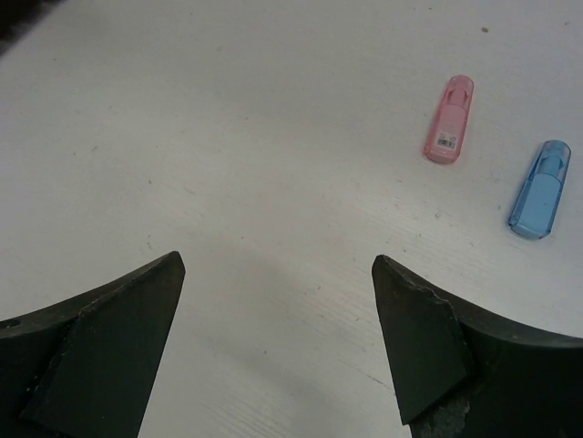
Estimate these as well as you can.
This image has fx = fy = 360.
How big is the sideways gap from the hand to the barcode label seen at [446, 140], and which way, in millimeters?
Right 127 millimeters
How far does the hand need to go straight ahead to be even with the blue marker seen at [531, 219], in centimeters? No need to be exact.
8 centimeters
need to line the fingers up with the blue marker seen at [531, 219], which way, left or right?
Right
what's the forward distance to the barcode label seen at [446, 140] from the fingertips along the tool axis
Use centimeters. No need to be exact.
15 centimeters
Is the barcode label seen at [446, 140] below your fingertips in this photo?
No
